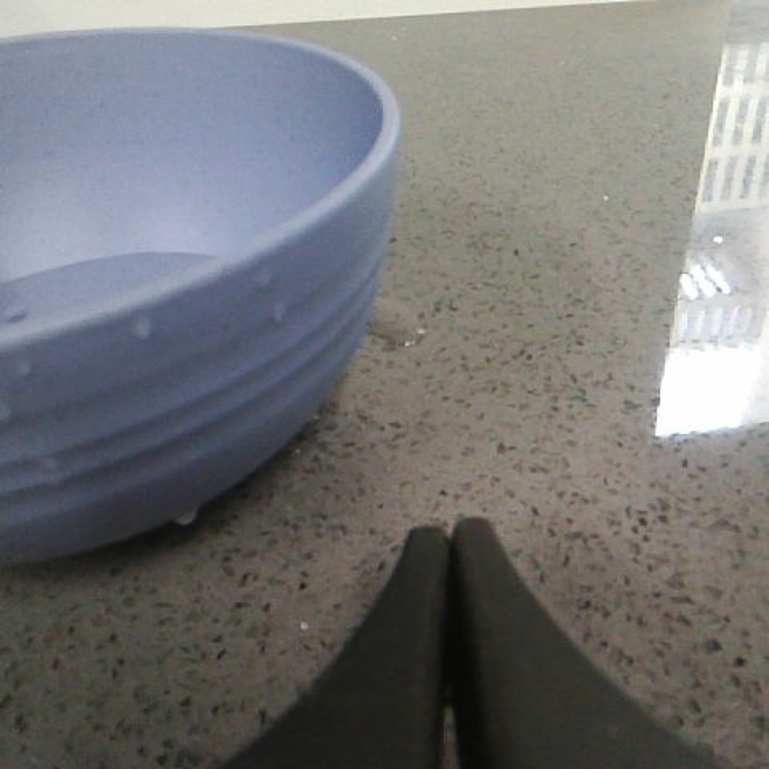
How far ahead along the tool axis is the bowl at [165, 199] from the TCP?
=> 12.9 cm
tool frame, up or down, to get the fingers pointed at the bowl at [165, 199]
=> Up
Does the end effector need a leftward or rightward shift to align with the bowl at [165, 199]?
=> Left
